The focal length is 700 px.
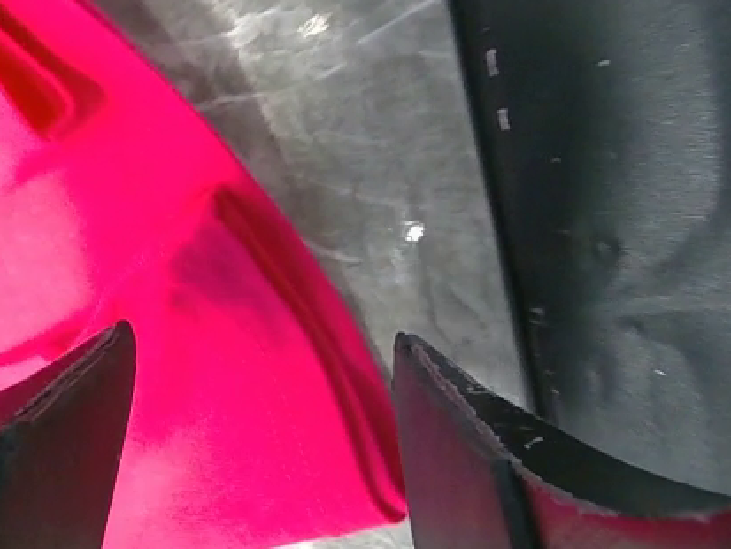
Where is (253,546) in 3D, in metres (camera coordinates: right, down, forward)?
(-0.031, 0.075, 0.190)

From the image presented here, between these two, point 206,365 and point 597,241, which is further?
point 206,365

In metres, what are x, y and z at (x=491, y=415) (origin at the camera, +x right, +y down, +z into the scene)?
(0.017, 0.020, 0.099)

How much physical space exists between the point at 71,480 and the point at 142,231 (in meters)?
0.075

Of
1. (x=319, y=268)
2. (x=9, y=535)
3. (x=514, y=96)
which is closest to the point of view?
(x=9, y=535)

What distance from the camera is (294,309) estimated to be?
15.9 centimetres

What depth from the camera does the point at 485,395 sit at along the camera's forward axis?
108mm

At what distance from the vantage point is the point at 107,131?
0.153m

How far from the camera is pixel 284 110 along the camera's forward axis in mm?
151

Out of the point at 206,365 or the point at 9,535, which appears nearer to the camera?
the point at 9,535

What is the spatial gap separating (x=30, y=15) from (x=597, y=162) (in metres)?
0.118

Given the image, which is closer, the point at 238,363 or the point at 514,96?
the point at 514,96

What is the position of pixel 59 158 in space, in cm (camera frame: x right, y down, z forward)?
(-7.3, -2.8, 15.7)

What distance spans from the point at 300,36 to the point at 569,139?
59mm

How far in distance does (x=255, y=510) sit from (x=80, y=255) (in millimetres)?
82

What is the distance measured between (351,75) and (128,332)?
7.1 centimetres

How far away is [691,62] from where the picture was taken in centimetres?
12.5

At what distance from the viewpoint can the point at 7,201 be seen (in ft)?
0.589

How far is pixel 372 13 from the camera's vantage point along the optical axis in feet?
0.460

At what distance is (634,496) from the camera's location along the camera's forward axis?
0.068 metres

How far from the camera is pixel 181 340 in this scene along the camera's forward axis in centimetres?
17.0

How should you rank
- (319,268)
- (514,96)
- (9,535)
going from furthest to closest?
(319,268) → (514,96) → (9,535)

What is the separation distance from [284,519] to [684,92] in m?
0.135
